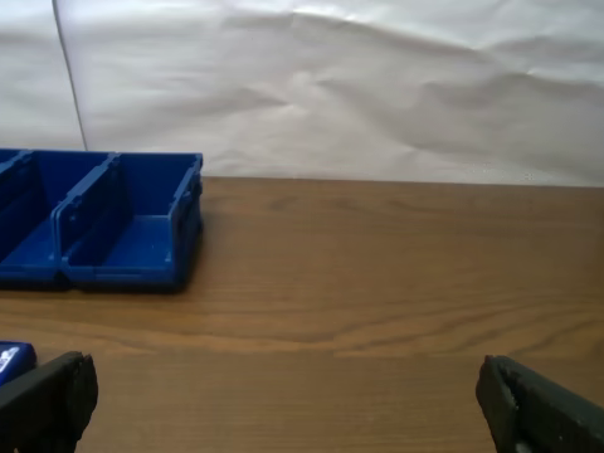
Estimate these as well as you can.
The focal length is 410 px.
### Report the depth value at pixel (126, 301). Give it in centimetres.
Approximately 36.4 cm.

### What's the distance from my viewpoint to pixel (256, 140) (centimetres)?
Maybe 57.2 cm.

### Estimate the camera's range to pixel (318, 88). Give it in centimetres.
I'd estimate 54.1 cm.

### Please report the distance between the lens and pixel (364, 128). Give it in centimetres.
Somewhere near 57.2 cm.

